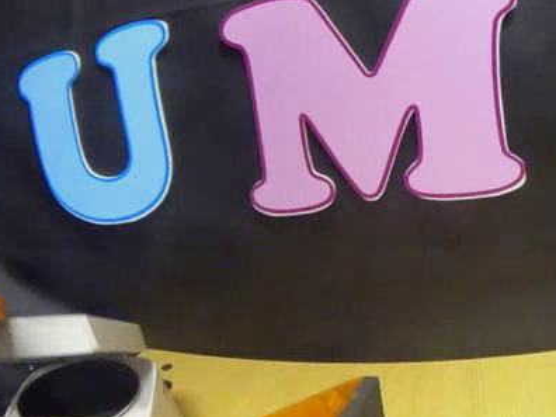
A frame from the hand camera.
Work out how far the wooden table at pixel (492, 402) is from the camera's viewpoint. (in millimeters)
~526 mm
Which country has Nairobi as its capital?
Nairobi is the capital of Kenya.
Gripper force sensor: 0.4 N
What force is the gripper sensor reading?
0.4 N
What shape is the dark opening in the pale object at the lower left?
Round or oval
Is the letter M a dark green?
No, the M is pink.
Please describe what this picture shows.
A large blue U and a pink M are on a black backdrop above a light wood-coloured surface, with a pale object with a dark opening at the lower left and something orange and dark at the bottom edge.
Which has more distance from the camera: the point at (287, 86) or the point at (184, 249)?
The point at (184, 249)
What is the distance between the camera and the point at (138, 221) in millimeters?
~712 mm
